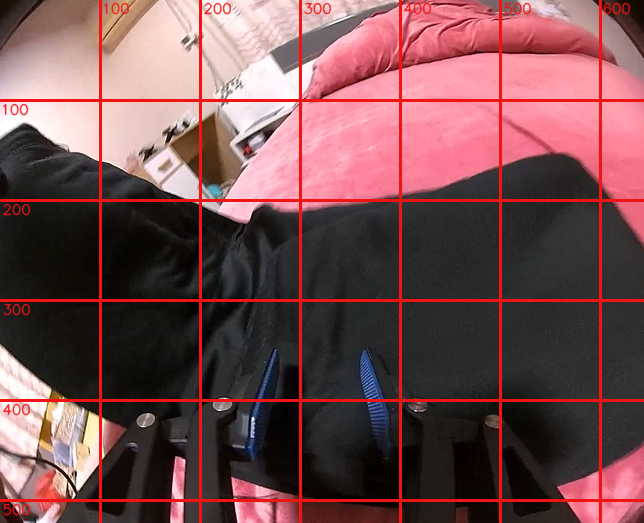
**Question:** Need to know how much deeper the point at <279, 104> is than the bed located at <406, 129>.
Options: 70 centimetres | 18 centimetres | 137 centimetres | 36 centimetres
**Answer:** 137 centimetres

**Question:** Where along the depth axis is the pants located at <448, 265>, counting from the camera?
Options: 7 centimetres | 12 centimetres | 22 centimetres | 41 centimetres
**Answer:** 12 centimetres

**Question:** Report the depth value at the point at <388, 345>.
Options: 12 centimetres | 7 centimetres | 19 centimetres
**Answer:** 12 centimetres

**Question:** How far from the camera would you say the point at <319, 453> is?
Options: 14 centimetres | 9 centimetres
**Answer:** 9 centimetres

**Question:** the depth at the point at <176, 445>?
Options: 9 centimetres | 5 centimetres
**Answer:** 5 centimetres

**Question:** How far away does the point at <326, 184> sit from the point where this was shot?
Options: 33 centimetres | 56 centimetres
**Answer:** 33 centimetres

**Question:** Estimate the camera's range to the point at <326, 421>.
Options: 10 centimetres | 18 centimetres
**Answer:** 10 centimetres

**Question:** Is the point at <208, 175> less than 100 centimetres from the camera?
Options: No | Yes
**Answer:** No

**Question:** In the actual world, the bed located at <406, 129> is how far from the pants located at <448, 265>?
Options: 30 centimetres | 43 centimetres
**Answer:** 30 centimetres

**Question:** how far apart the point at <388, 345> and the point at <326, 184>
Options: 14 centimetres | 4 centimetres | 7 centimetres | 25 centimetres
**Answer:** 25 centimetres

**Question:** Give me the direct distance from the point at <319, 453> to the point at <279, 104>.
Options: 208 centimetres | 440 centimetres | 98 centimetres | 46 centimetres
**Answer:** 208 centimetres

